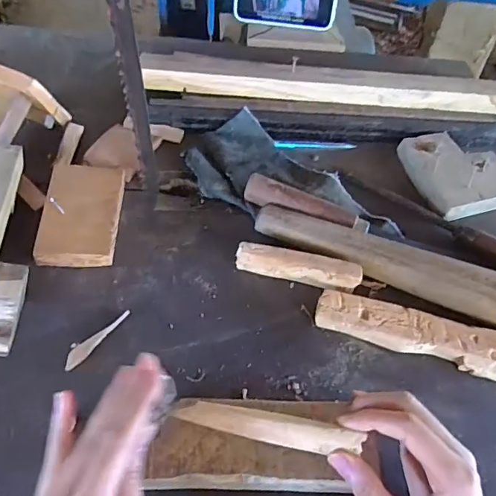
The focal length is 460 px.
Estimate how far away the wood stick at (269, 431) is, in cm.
31.0
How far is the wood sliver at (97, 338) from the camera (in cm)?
38.7
